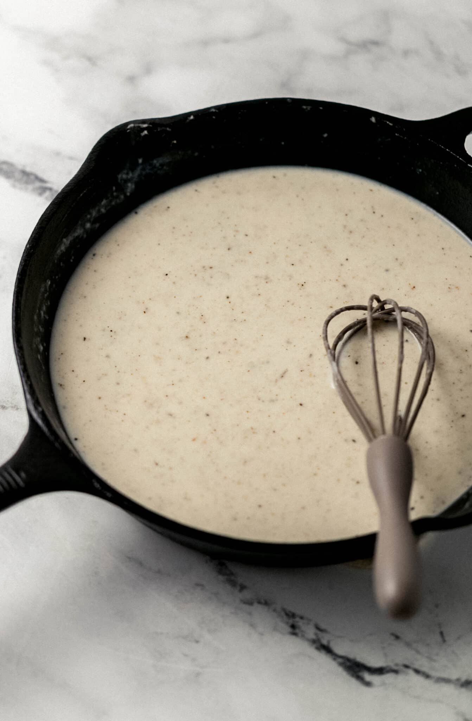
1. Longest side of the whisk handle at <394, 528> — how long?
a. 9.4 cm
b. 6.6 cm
a
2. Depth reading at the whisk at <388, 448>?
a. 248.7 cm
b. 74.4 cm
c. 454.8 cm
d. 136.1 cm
b
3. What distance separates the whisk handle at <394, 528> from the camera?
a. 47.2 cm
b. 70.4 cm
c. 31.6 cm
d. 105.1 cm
b
